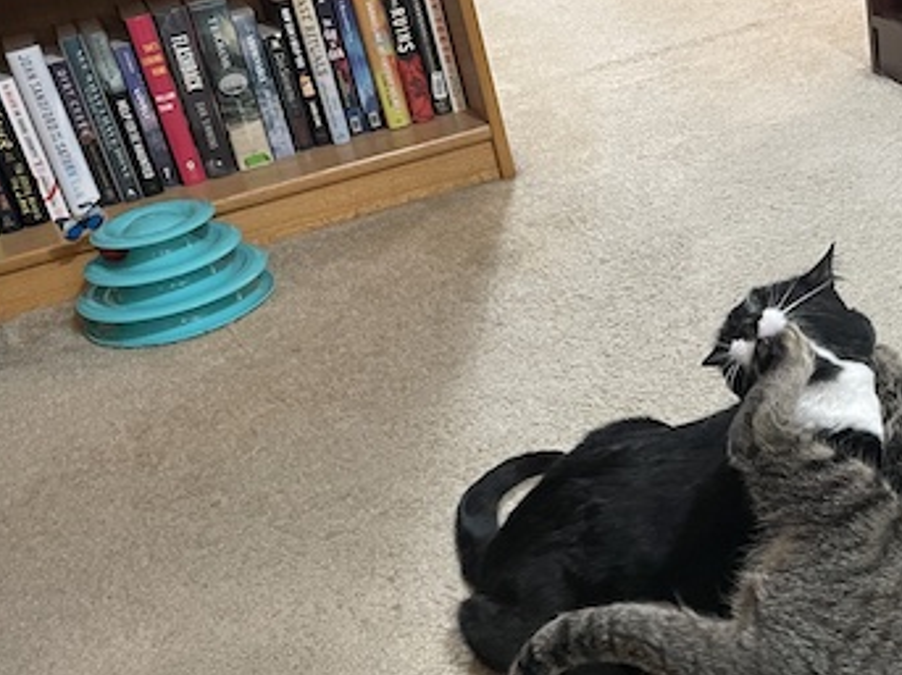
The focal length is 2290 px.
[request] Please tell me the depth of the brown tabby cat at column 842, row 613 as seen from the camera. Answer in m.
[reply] About 1.929 m
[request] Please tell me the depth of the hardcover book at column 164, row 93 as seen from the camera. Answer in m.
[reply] About 3.010 m
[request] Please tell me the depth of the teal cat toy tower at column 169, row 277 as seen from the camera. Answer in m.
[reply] About 2.802 m
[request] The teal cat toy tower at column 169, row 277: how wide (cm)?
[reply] About 23.3 cm
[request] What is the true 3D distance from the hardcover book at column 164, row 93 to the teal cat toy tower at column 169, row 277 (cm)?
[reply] About 33.9 cm
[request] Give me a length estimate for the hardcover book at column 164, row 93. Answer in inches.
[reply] About 9.8 in
